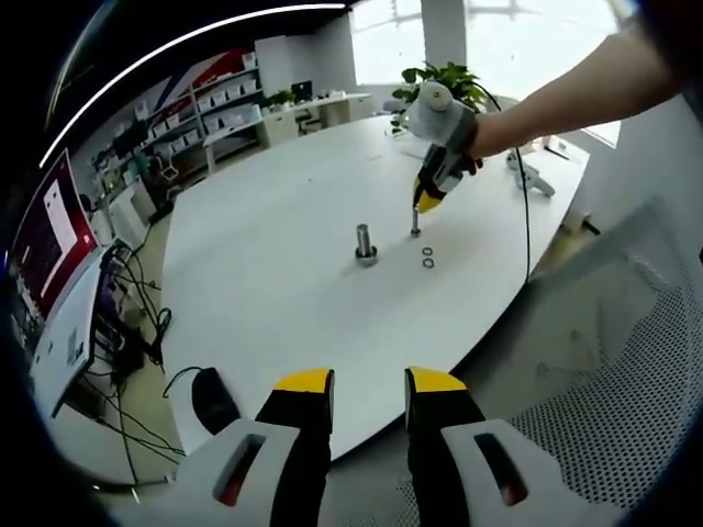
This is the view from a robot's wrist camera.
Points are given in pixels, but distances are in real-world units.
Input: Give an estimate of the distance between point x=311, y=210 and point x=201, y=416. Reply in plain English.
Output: Best guess: 465 mm.
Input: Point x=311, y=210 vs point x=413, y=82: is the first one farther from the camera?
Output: Nope.
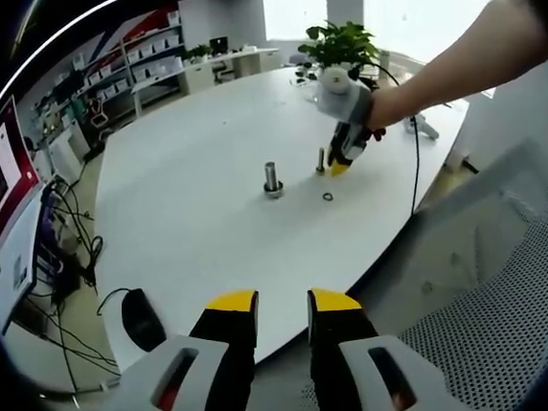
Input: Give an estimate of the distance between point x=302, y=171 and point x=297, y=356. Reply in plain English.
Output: Best guess: 347 mm.
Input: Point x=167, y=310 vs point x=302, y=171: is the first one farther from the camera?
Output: Nope.
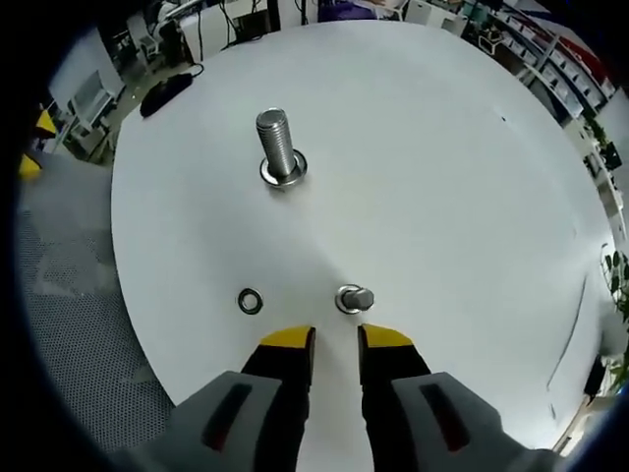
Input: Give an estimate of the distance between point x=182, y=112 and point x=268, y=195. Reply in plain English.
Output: Best guess: 215 mm.
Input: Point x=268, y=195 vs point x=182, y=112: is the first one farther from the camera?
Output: Nope.
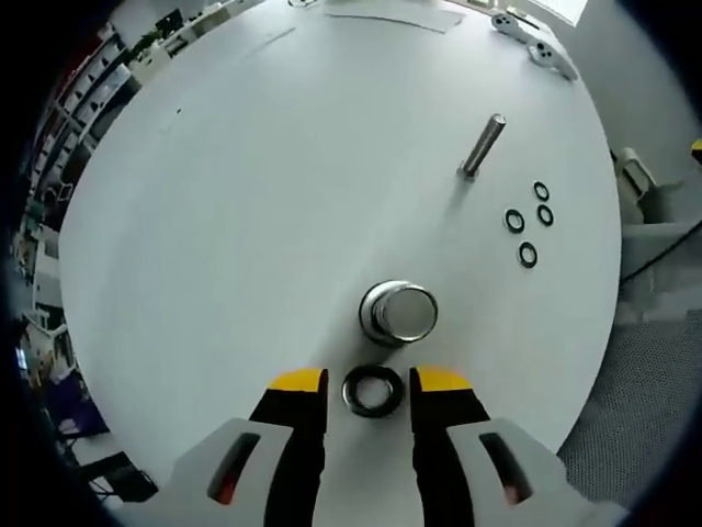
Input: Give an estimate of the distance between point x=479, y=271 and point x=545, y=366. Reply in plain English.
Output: Best guess: 95 mm.
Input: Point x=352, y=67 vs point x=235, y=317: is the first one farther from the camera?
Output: Yep.
